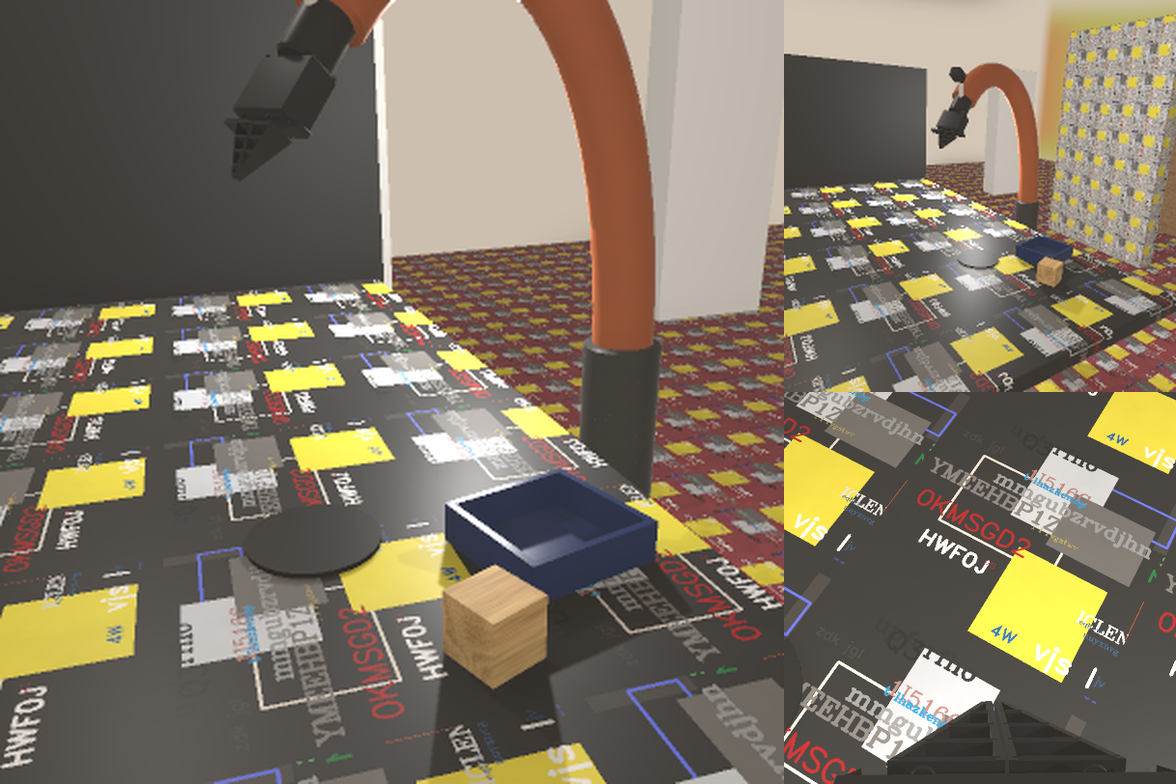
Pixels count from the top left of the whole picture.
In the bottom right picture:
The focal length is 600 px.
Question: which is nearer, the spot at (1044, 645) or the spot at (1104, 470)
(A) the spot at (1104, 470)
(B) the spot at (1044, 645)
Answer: (B) the spot at (1044, 645)

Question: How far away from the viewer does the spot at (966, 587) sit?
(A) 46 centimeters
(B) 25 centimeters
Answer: (A) 46 centimeters

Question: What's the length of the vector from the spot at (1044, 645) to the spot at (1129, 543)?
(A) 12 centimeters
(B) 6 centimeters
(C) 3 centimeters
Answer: (A) 12 centimeters

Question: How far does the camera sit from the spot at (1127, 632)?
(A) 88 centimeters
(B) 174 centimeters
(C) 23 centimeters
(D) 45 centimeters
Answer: (D) 45 centimeters

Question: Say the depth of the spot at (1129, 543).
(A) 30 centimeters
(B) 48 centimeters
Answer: (B) 48 centimeters

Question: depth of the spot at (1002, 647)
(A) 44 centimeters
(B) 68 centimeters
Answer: (A) 44 centimeters

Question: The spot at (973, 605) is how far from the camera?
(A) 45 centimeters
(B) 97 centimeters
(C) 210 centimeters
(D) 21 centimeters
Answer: (A) 45 centimeters

